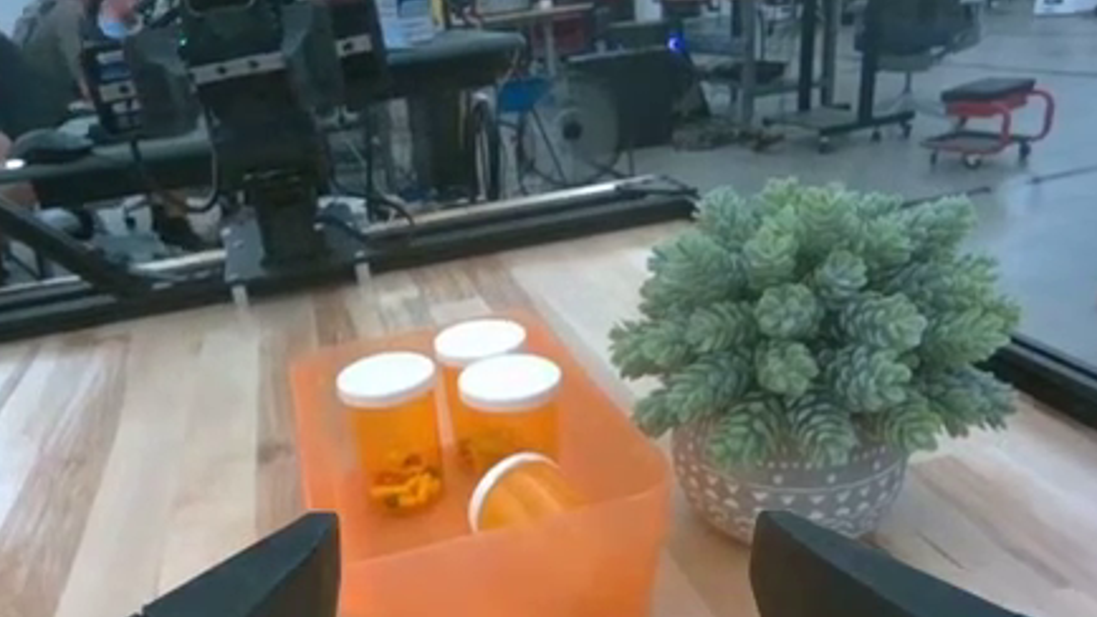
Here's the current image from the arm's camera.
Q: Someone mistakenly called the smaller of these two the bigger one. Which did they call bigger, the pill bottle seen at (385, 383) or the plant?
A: The pill bottle.
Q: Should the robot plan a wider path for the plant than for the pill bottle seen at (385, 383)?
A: Yes.
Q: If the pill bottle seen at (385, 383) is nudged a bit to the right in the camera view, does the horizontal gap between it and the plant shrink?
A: Yes.
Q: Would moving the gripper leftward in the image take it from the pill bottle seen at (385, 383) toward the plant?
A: No.
